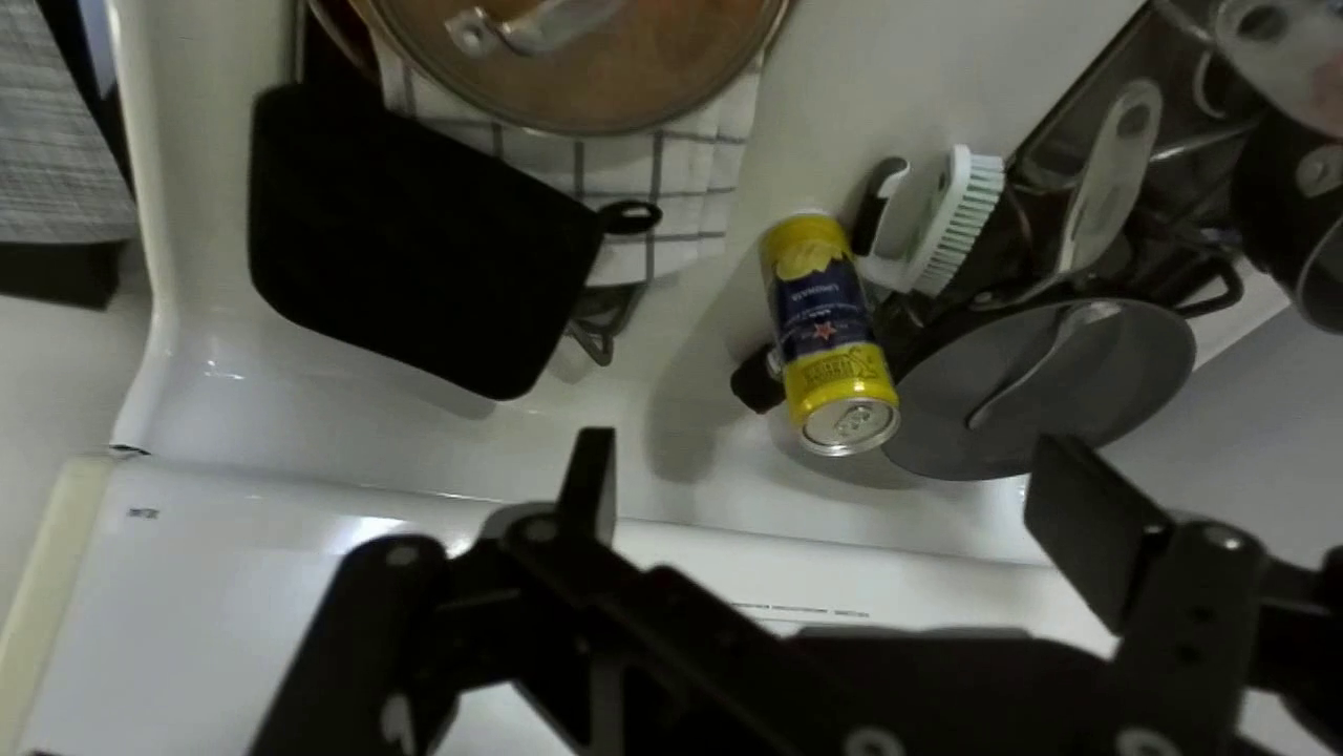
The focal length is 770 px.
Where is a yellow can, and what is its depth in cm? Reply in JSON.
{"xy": [830, 314], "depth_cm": 42.0}
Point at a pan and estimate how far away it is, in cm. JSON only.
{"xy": [1103, 389], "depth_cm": 55.5}
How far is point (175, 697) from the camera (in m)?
0.385
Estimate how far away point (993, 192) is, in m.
0.427
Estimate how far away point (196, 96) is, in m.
0.382
